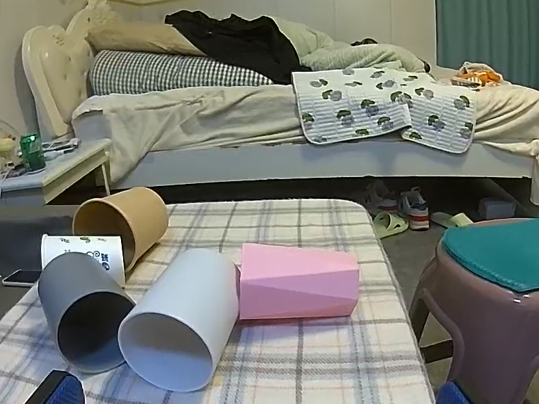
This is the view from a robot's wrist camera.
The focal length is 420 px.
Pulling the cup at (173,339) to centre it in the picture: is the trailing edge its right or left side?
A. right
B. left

B. left

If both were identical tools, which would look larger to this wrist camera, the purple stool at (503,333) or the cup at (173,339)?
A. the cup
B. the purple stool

A. the cup

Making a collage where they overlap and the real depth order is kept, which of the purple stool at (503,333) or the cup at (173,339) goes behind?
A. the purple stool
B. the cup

A. the purple stool

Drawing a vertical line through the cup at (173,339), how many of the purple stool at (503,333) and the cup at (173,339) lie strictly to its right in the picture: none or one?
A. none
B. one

B. one

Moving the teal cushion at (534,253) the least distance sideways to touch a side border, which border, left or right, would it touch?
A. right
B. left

A. right

